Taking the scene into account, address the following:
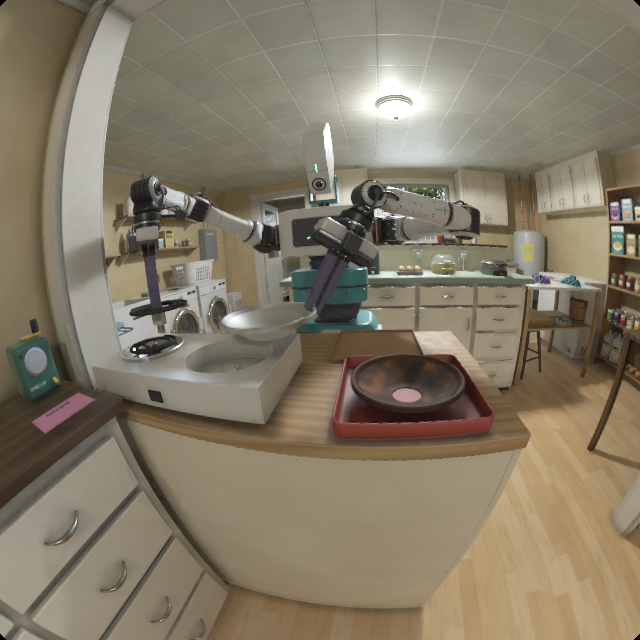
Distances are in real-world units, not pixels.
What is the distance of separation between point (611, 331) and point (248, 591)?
3.490 metres

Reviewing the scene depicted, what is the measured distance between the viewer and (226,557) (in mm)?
534

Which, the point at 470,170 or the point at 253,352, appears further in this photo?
the point at 470,170

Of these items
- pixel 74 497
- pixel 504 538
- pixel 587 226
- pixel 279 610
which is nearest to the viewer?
pixel 74 497

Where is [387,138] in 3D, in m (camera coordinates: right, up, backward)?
(0.710, 1.908, -2.334)

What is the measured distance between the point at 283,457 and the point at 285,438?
3.5 cm

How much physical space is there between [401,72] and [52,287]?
2.034 meters

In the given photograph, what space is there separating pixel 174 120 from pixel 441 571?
2.809m

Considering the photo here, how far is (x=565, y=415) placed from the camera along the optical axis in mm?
1280

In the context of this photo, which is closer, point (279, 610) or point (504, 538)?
point (279, 610)

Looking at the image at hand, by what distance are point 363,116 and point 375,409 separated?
2.403 m

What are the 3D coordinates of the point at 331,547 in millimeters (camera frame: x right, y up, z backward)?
(24, -466, -415)

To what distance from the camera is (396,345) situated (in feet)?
2.148

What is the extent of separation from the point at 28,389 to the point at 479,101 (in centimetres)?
276.3

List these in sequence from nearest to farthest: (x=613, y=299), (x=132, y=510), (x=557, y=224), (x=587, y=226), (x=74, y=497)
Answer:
(x=74, y=497) → (x=132, y=510) → (x=613, y=299) → (x=587, y=226) → (x=557, y=224)

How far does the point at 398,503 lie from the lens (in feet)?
1.138

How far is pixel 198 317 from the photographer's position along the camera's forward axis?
2.736 m

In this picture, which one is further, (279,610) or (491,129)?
(491,129)

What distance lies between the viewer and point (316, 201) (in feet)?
2.895

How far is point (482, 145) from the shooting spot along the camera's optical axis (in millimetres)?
2180

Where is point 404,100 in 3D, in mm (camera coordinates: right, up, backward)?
(631, 1640, -1479)

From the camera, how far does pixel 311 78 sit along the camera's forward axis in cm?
125.8

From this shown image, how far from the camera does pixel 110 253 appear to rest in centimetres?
208.8
